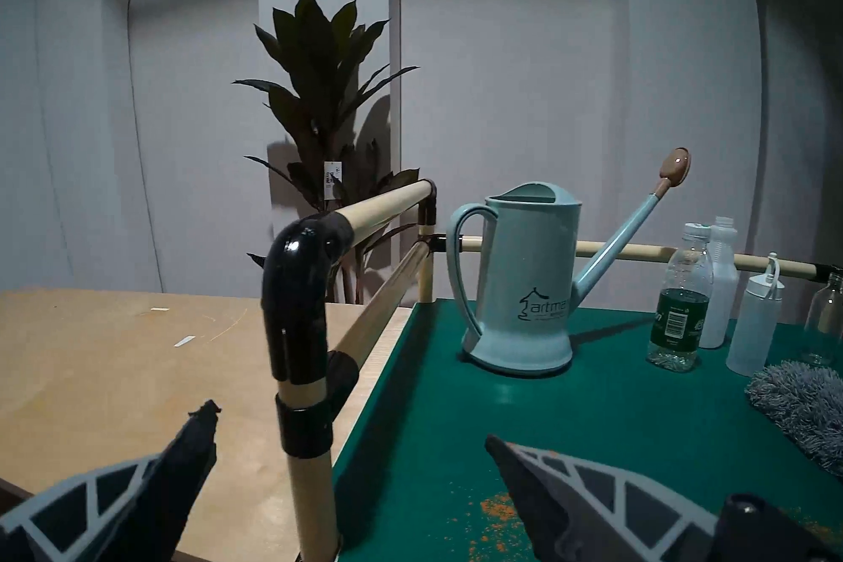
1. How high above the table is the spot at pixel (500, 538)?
Roughly 0.0 cm.
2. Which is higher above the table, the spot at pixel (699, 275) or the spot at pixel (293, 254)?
The spot at pixel (293, 254).
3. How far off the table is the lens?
Roughly 24.2 cm.
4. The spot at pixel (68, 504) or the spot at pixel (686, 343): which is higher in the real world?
The spot at pixel (68, 504).
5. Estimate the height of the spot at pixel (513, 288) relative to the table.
Roughly 11.0 cm.
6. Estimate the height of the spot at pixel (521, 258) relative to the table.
Roughly 14.6 cm.
